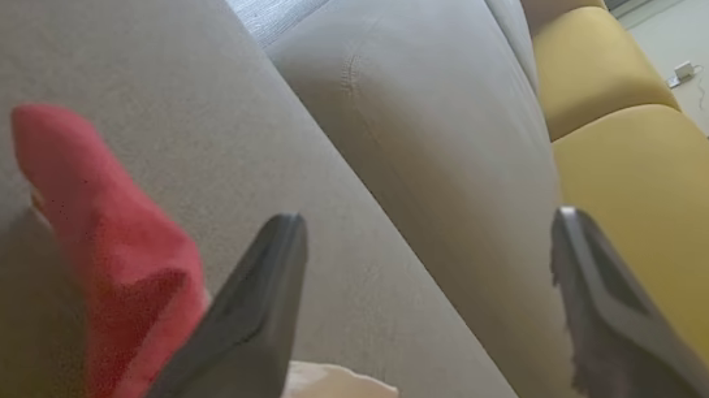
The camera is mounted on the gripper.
Looking at this photo, what's the depth of the surface at <432, 31>, in cm? A rough figure will do.
Roughly 87cm
What depth would a depth sensor at the camera report for the surface at <426, 199>, in cm? A rough figure will do.
Roughly 60cm
How far is the surface at <432, 31> from the surface at <652, 217>, in cm? A rough figure will do.
Roughly 56cm
Work out how far the surface at <652, 217> is from the camera's viewpoint. Answer in cm. A rough figure will do.
Roughly 110cm
How far is the surface at <329, 102> located from the surface at <426, 199>, in cm? A rough figure will do.
Roughly 13cm
From where the camera sits, does the surface at <273, 89> lie nearer than the surface at <329, 102>? (yes/no)
Yes
So how far away from us is the surface at <704, 64> in this picture, in cm? A rough figure will do.
Roughly 220cm
What is the distance between the camera and the surface at <690, 43>, in cm? A rough figure will do.
Roughly 242cm
